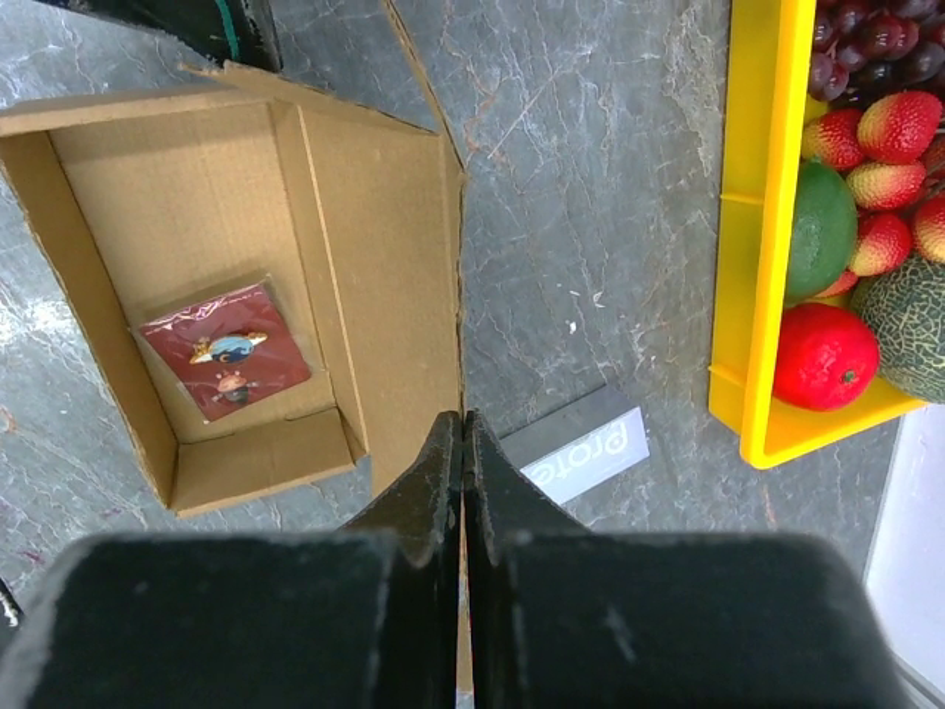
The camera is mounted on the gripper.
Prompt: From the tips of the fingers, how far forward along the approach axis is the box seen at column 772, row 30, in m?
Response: 0.244 m.

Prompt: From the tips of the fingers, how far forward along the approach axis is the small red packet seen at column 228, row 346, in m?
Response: 0.107 m.

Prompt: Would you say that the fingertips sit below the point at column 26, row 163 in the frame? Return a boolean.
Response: True.

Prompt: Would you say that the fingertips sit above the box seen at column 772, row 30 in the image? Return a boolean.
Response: False.

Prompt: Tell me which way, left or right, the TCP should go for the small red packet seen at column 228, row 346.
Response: Left.

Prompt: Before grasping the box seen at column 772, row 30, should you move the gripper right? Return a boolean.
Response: True

